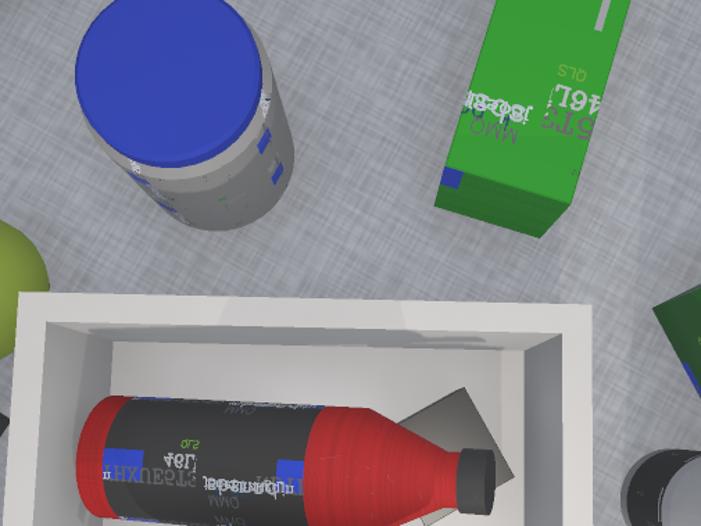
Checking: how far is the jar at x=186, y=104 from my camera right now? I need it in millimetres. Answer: 438 millimetres
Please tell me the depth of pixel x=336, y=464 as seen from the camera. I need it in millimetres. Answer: 452 millimetres
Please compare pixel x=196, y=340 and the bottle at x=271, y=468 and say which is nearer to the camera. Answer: the bottle at x=271, y=468
